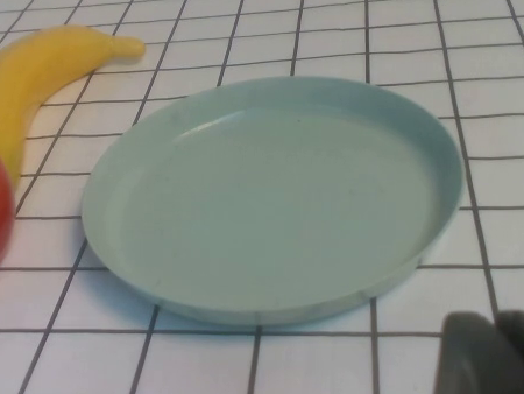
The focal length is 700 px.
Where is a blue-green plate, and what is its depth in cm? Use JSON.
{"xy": [275, 196], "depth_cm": 37.0}
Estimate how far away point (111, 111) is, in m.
0.468
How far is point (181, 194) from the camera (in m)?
0.383
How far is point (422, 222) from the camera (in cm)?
33.8
